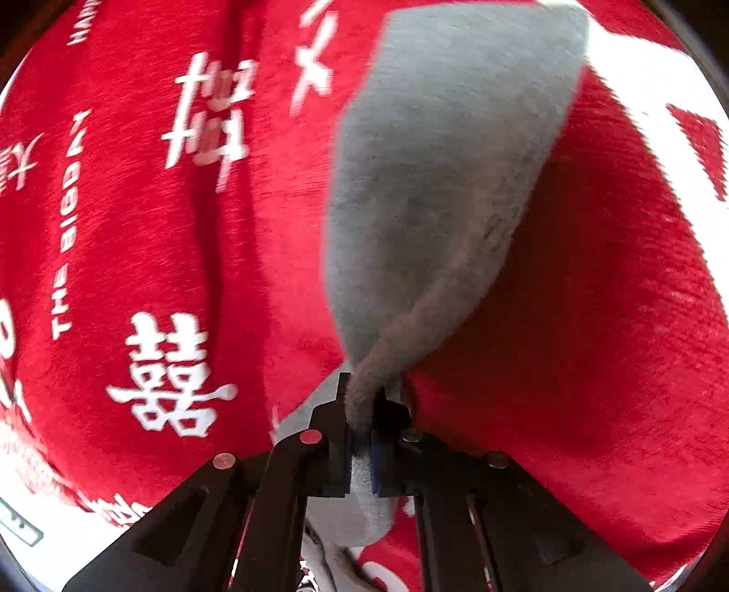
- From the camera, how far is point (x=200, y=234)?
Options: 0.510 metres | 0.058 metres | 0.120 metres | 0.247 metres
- 0.247 metres
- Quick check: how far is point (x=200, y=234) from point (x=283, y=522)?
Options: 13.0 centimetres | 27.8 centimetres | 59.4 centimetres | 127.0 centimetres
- 27.8 centimetres
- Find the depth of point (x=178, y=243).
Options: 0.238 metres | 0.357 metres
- 0.238 metres
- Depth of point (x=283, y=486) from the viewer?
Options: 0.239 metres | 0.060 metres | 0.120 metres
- 0.060 metres
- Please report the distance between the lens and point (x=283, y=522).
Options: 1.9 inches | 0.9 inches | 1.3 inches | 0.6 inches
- 1.9 inches
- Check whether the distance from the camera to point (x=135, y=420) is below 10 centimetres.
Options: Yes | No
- No
